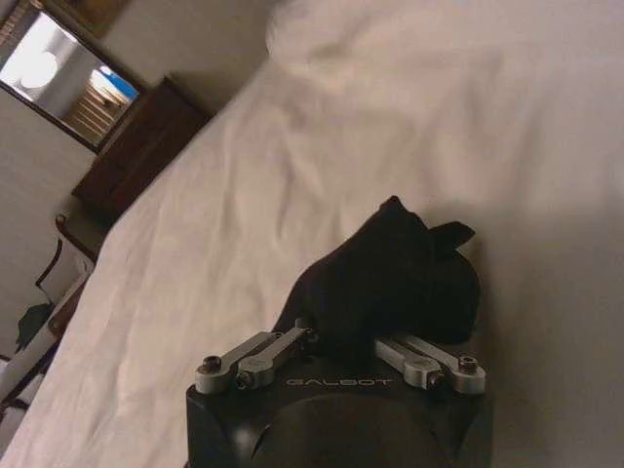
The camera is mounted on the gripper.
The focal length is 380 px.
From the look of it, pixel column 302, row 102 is 721 mm from the camera.
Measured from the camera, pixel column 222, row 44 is 3062 mm away.
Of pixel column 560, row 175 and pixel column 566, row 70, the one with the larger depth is pixel column 566, row 70.
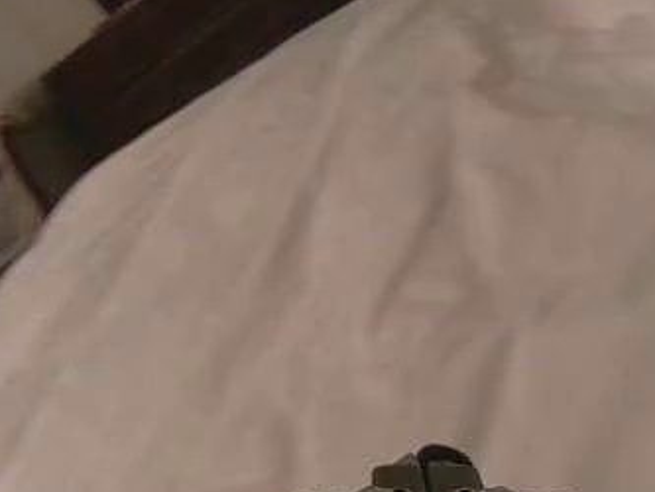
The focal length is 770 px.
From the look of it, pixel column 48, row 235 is 1443 mm from the camera.
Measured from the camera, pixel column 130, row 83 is 3033 mm away.
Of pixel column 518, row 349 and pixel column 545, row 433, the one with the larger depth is pixel column 518, row 349.
